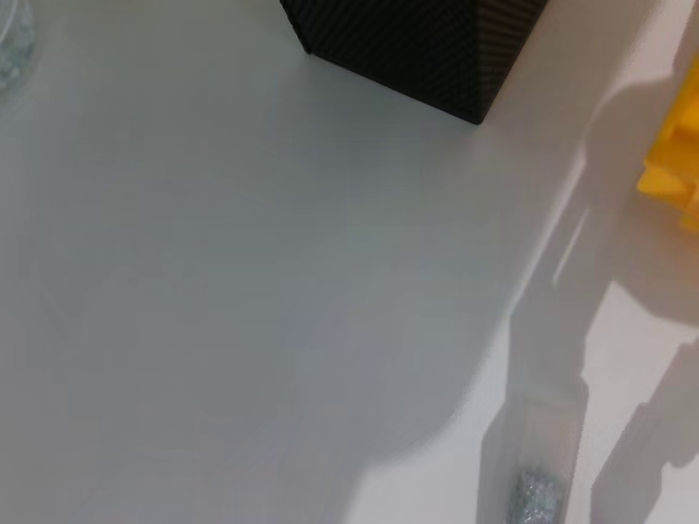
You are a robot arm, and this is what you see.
Question: Which object, the surface at (2,400) or the pen holder at pixel (415,44), has more distance to the camera?
Answer: surface at (2,400)

Question: Guess how far the surface at (87,167) is from the lens. (Unit: cm) Leave out the unit.
Answer: 24.8

Question: Quick one: the surface at (18,42) nearer the lens than the surface at (15,443)? Yes or no?
Answer: no

Question: Which is closer to the camera if you compare the surface at (594,480) and the surface at (19,284)?
Answer: surface at (594,480)

Question: From where this photo was taken, how far away is the surface at (483,187), in cm? Leave out the unit.
Answer: 21.8

